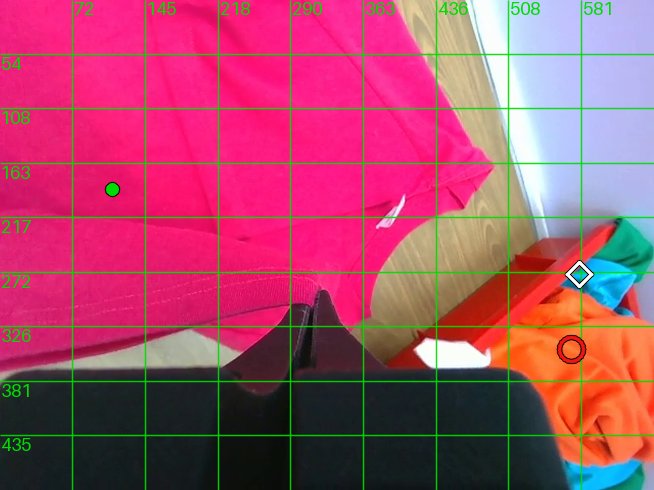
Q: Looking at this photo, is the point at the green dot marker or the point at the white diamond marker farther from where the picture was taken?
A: the point at the white diamond marker
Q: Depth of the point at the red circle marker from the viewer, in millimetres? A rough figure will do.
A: 342 mm
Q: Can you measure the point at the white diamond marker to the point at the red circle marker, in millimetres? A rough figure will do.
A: 80 mm
